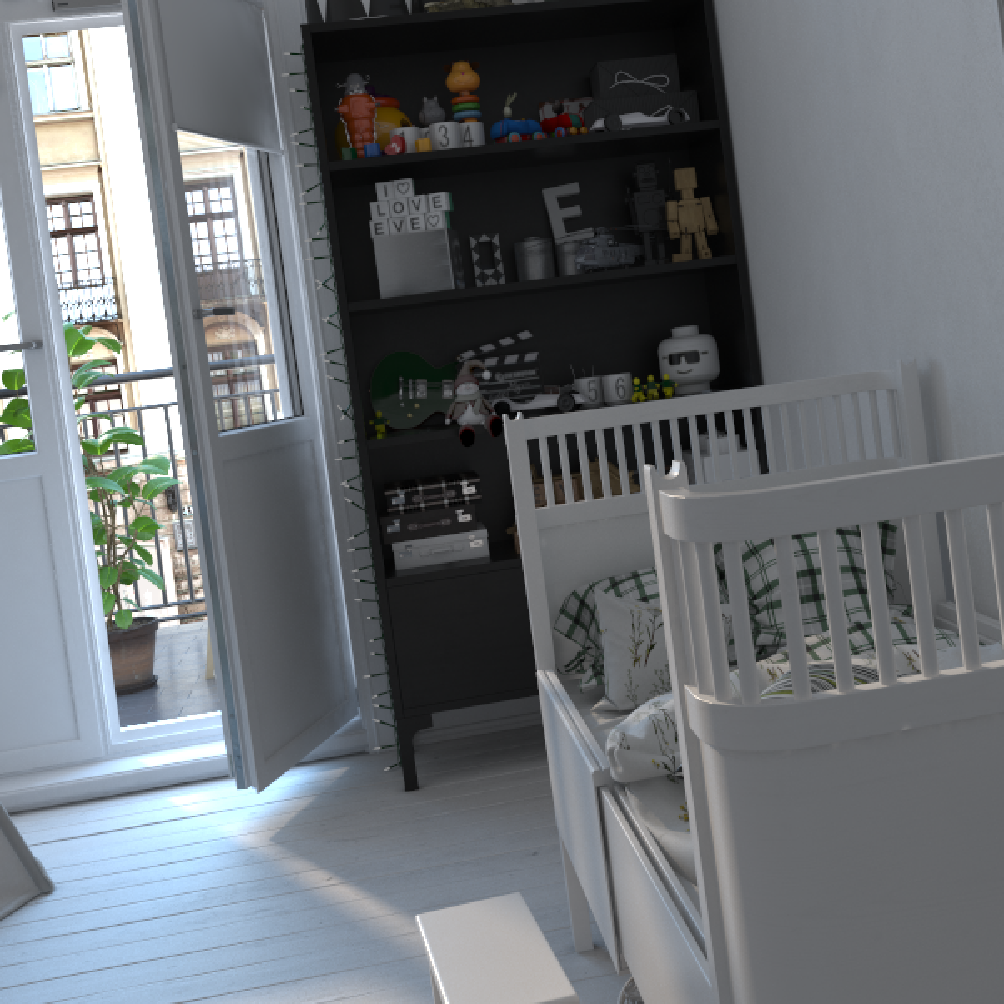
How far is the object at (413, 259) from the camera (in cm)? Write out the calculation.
Edge pixels: (376, 268), (460, 256)
True size: about 19.1 cm
Size in pixels = sqrt((460 - 376)^2 + (268 - 256)^2) = 85 px
Focal length: about 1480 px
Distance from the camera = focal length * true size / size in pixels = 1480 * 19.1 / 85 = 332.6 cm
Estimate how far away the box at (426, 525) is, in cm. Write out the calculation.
Edge pixels: (383, 528), (478, 514)
True size: about 22.2 cm
Size in pixels = sqrt((478 - 383)^2 + (528 - 514)^2) = 96 px
Distance from the camera = focal length * true size / size in pixels = 1480 * 22.2 / 96 = 342.2 cm
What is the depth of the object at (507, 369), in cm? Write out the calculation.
Edge pixels: (457, 356), (554, 404)
True size: about 25.6 cm
Size in pixels = sqrt((554 - 457)^2 + (404 - 356)^2) = 108 px
Distance from the camera = focal length * true size / size in pixels = 1480 * 25.6 / 108 = 350.8 cm
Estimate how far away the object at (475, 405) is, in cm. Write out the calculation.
Edge pixels: (468, 362), (495, 437)
True size: about 17.5 cm
Size in pixels = sqrt((495 - 468)^2 + (437 - 362)^2) = 80 px
Distance from the camera = focal length * true size / size in pixels = 1480 * 17.5 / 80 = 323.8 cm
